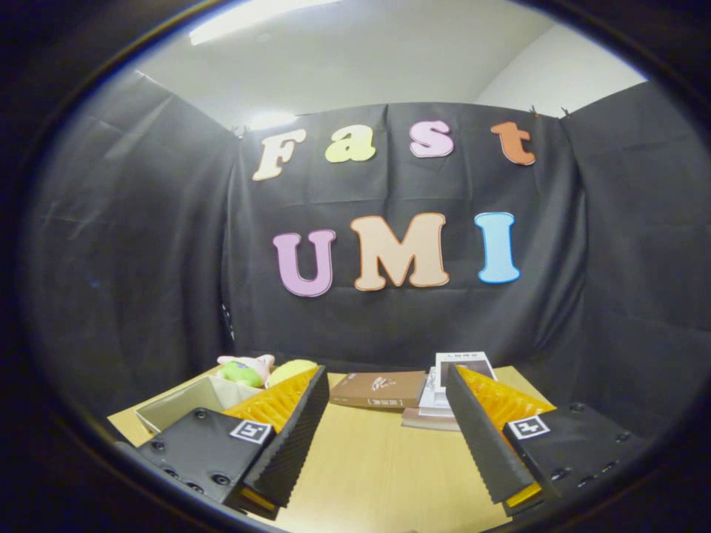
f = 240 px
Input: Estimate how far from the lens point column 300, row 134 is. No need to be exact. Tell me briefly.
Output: It's 113 cm away.
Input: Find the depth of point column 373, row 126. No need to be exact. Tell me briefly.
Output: Looks like 101 cm.
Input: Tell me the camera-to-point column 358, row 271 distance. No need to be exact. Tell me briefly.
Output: The camera is 98 cm from point column 358, row 271.
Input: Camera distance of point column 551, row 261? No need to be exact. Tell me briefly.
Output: 72 cm or so.
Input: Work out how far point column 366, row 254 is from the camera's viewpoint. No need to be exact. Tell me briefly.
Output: I'd say 97 cm.
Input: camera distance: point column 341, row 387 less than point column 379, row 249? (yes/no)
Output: Yes.
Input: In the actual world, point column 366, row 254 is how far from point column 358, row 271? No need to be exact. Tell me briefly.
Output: They're about 8 cm apart.
